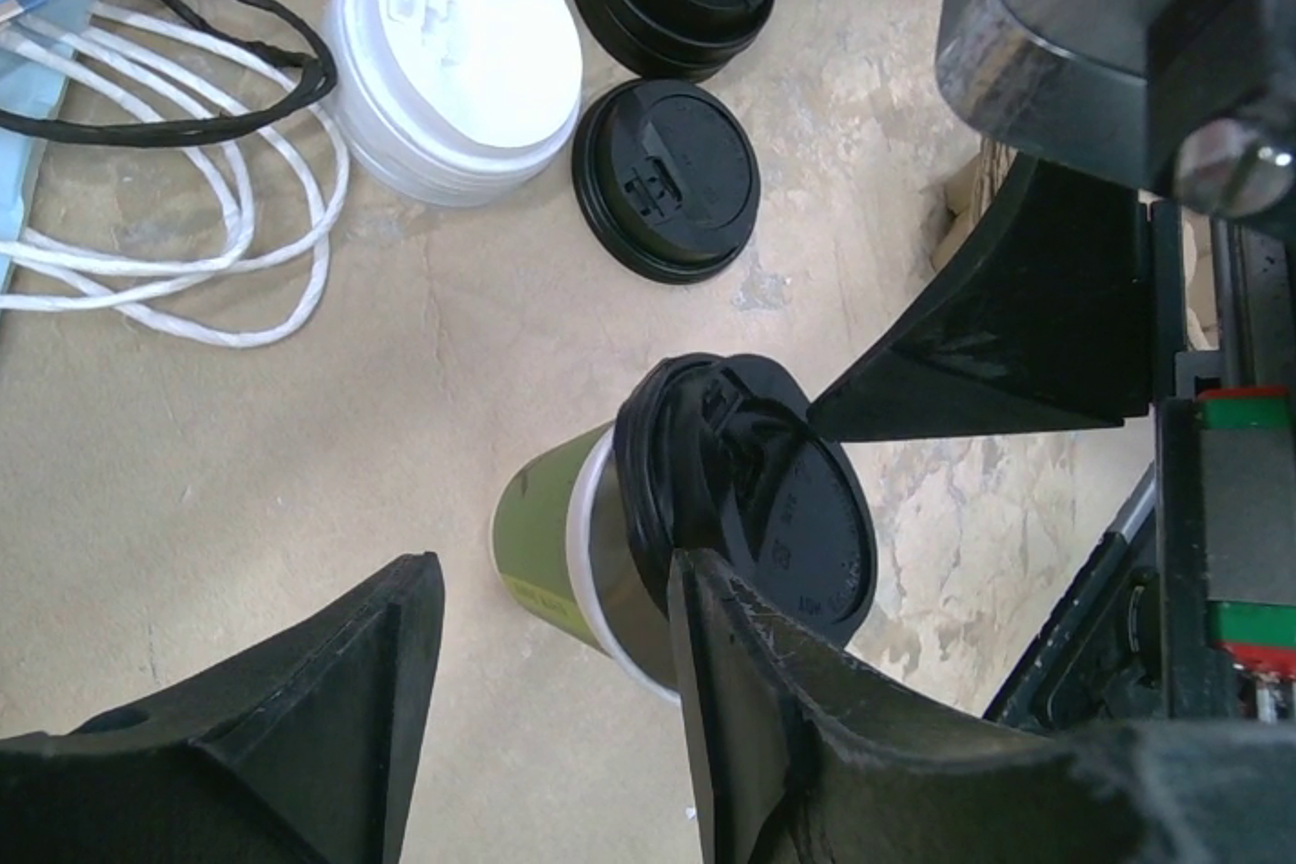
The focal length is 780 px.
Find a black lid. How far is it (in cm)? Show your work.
Position in the image: (665, 166)
Endpoints: (666, 80), (666, 282)
Size in the image = 282 - 80 = 202 px
True size ~ 8.5 cm
Distance = focal length * true size / size in the image = 780 * 8.5 / 202 = 32.8 cm
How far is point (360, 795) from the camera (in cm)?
9.7
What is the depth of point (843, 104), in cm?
39.9
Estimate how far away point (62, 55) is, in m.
0.235
